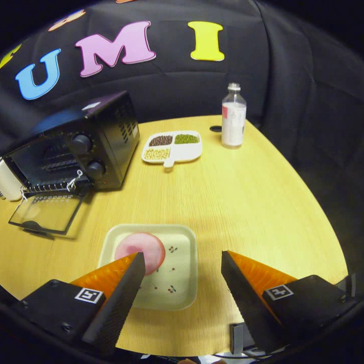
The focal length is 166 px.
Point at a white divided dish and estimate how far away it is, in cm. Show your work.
Position in the image: (196, 151)
Edge pixels: (142, 152), (201, 147)
Apparent span = √((201 − 142)² + (152 − 147)²) = 59 px
Real span ≈ 15.3 cm
Distance from the camera = focal length × real span / apparent span = 166 × 15.3 / 59 = 43.0 cm
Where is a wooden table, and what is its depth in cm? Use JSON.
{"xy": [247, 202], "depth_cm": 28.0}
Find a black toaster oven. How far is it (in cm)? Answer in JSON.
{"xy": [80, 146], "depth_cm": 23.5}
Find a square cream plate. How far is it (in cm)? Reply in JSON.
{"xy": [183, 263], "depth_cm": 21.6}
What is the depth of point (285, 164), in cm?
34.0
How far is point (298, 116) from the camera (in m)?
0.594
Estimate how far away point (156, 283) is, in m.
0.197
